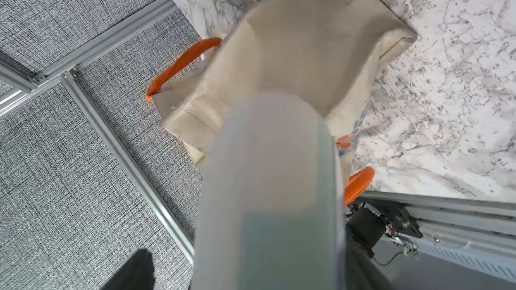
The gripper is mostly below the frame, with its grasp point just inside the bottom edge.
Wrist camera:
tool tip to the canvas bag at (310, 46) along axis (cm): 23
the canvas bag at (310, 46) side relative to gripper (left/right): right
